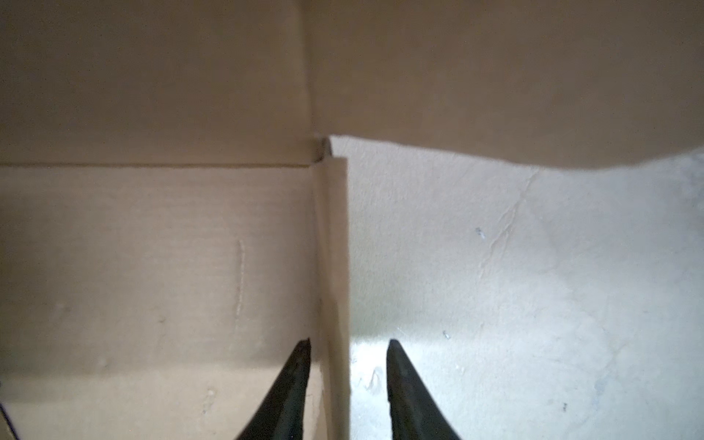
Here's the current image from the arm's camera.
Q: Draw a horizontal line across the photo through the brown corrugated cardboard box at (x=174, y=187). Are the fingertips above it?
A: no
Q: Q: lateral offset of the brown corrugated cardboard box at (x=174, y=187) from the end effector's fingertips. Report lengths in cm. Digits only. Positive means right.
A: -8.5
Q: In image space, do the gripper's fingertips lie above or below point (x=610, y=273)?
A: below
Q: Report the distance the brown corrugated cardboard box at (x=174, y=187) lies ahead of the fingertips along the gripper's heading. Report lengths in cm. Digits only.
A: 5.6
